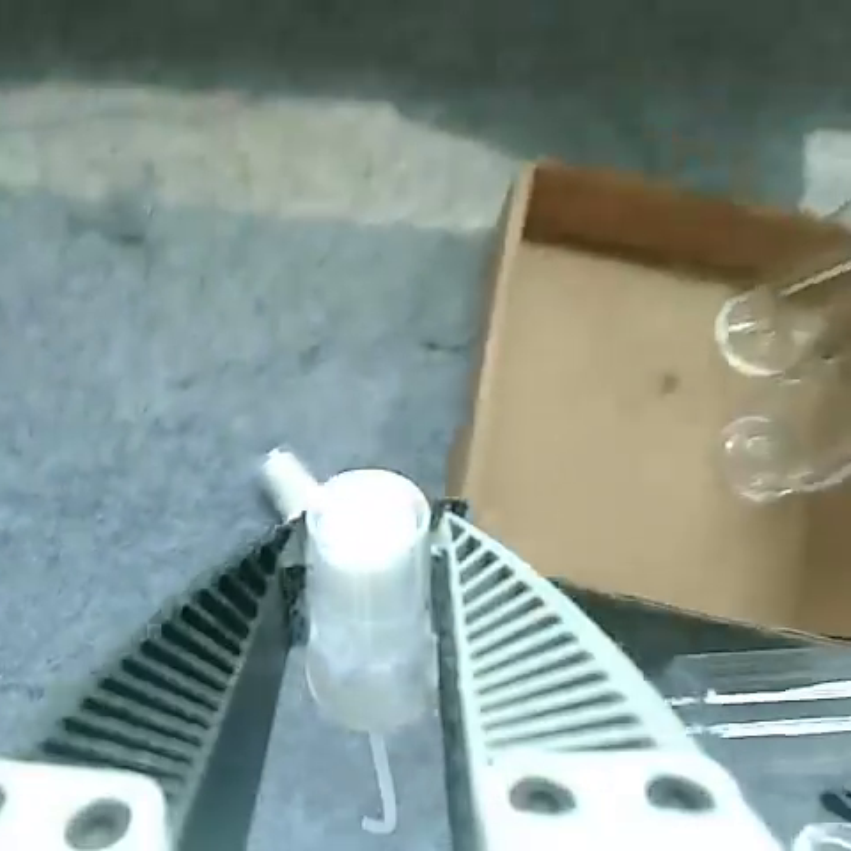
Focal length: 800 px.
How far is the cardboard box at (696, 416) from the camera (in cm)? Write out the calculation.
Real size ≈ 15.6 cm
Edge pixels: (658, 603), (741, 205)
Size in pixels = √((741 − 658)² + (603 − 205)²) = 407 px
Depth = focal length × real size ÷ size in pixels = 800 × 15.6 ÷ 407 = 30.7 cm
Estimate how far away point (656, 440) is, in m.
0.33
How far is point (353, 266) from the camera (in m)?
0.34
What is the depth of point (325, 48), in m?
0.36
